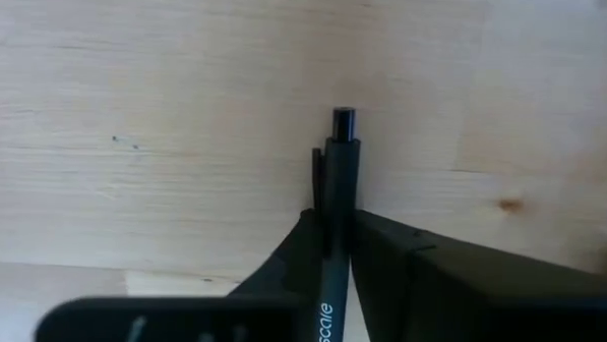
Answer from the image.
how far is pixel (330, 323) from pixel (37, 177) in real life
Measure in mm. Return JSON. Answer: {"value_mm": 107}
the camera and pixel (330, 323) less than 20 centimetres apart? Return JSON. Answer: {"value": true}
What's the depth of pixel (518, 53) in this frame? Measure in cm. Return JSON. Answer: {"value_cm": 8.9}
